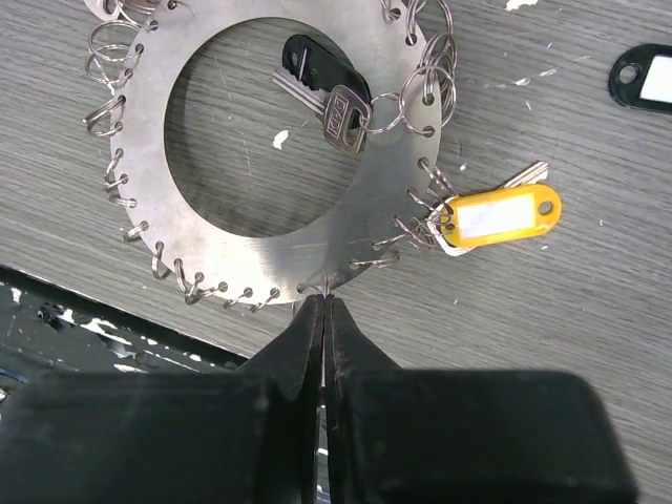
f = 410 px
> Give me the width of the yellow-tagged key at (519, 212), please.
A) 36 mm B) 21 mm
B
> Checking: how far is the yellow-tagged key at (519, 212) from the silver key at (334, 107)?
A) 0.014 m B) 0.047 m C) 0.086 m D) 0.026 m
C
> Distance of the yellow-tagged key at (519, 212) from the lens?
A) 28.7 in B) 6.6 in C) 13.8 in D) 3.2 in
B
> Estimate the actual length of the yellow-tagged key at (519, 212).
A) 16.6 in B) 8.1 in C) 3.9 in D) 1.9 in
D
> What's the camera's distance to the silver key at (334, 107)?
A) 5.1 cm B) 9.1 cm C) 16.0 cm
C
